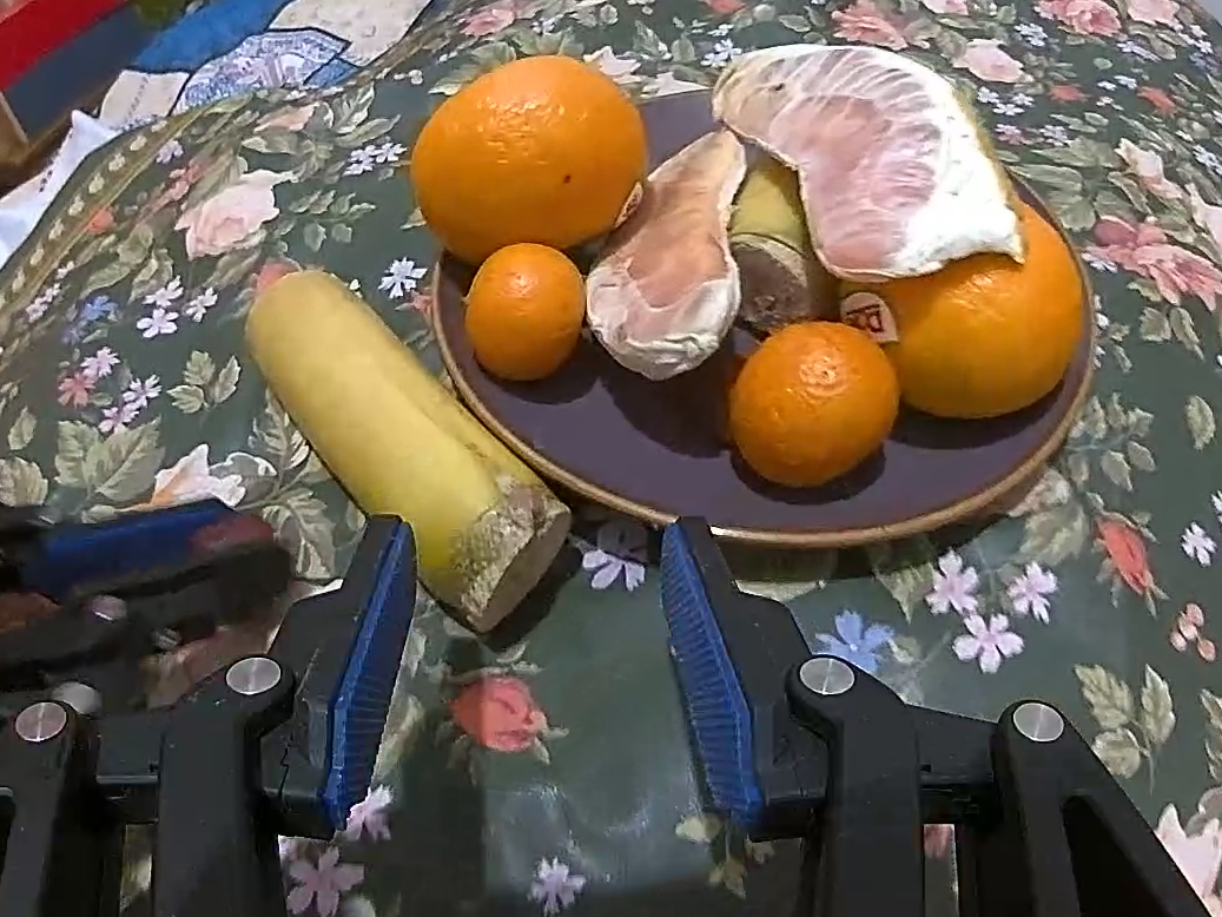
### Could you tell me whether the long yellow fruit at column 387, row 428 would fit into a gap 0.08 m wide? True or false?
true

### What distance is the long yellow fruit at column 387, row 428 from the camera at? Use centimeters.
I'd say 16.0 cm.

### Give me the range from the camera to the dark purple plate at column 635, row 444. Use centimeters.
The dark purple plate at column 635, row 444 sits about 17.2 cm away.

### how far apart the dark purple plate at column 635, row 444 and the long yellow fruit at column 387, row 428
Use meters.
~0.058 m

